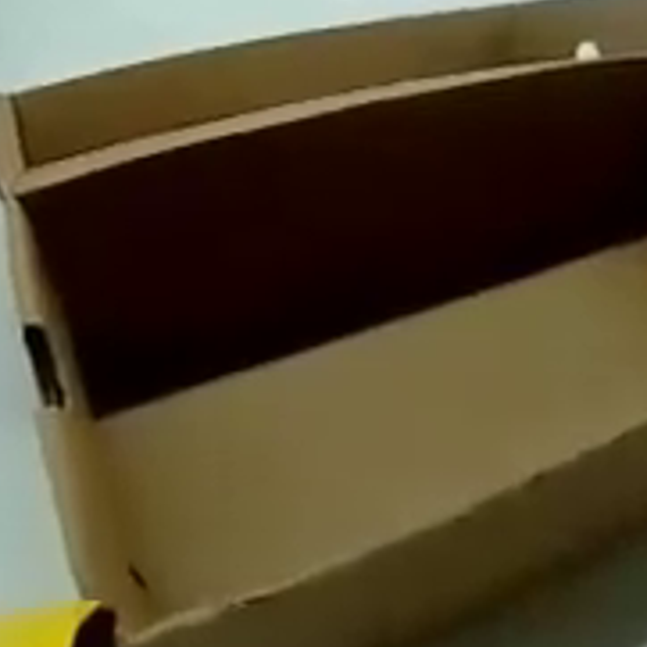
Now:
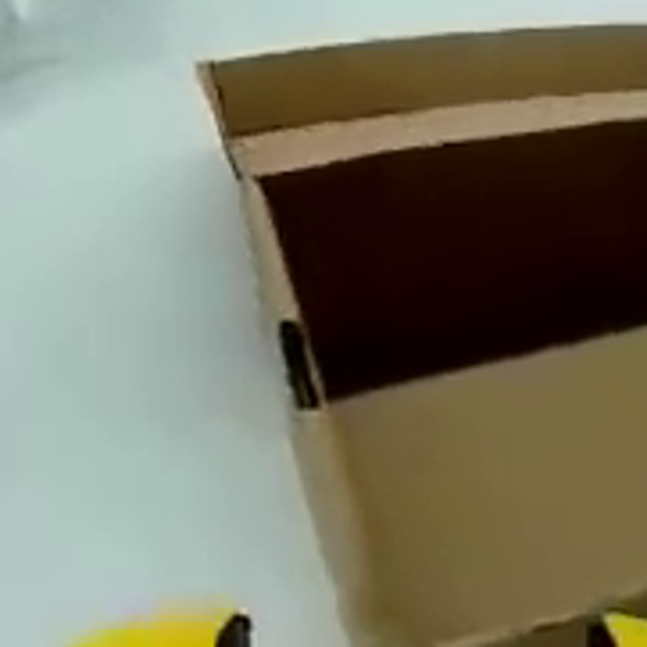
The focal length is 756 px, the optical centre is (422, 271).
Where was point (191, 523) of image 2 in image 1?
[2, 535]
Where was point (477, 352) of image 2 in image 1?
[266, 346]
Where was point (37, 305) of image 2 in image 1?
out of view
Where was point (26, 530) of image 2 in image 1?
out of view
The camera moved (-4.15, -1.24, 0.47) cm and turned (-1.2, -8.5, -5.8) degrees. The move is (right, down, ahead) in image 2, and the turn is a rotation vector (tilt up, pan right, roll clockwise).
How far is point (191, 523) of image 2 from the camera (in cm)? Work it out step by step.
Same point in image 1: (2, 535)
Lens distortion: too large to triangulate
Estimated depth: about 23.8 cm
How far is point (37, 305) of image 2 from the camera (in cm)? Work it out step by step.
Same point in image 1: out of view, so can't triangulate
Estimated depth: about 30.3 cm
